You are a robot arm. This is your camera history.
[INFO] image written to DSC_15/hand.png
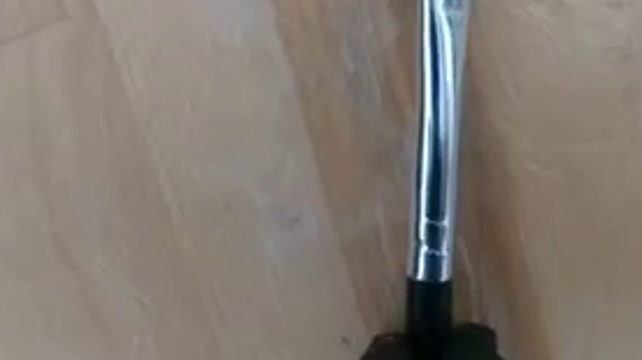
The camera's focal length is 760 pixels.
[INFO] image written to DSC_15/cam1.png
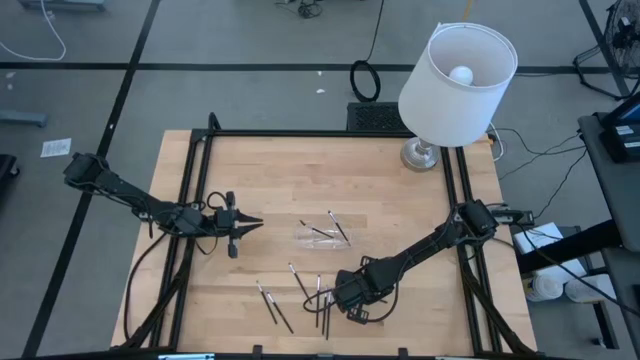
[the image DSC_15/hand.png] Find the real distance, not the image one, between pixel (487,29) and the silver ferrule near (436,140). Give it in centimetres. 1.5 cm.
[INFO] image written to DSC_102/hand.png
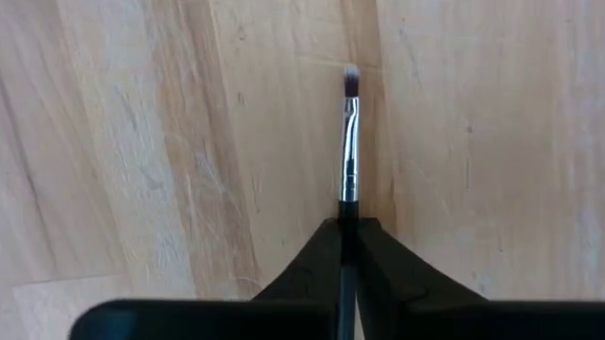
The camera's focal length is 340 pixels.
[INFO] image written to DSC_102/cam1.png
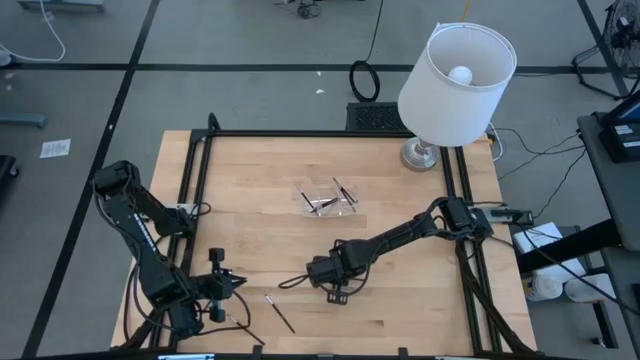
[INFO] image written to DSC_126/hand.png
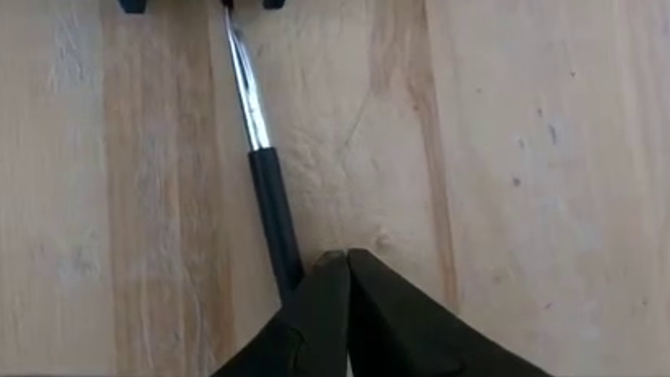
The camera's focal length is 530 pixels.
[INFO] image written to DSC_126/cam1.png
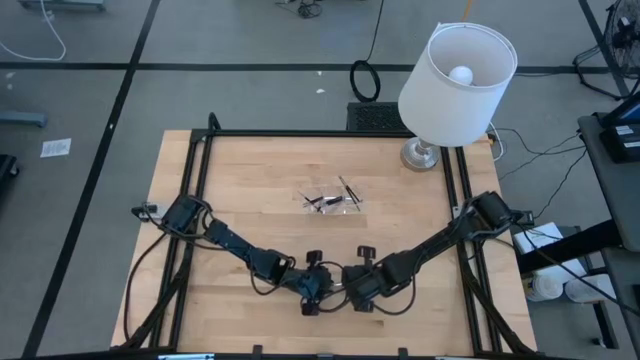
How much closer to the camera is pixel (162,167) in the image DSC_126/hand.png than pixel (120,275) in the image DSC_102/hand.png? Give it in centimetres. 2.0 cm.
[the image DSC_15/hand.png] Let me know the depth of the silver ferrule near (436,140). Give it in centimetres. 9.4 cm.
